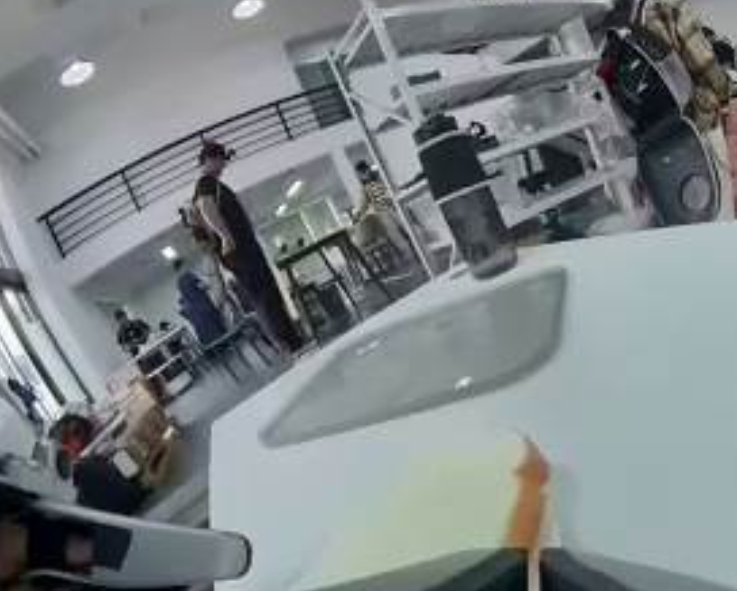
what's the gap in depth from the spot at pixel 711,307 to the spot at pixel 275,513 -> 9.3 cm
what's the gap in depth from the spot at pixel 562,264 to the spot at pixel 592,9 -> 209.4 cm
what's the gap in depth from the spot at pixel 640,513 to the spot at pixel 258,581 -> 12.3 cm
How far away does the spot at pixel 545,408 sit from the point where this was shot? -> 24.3 cm
What's the as-the-crow-flies distance from the spot at pixel 592,9 to the spot at pixel 562,264? -> 335.0 cm
Checking: how far is the spot at pixel 640,513 from the spot at pixel 258,581? -> 25.0 cm
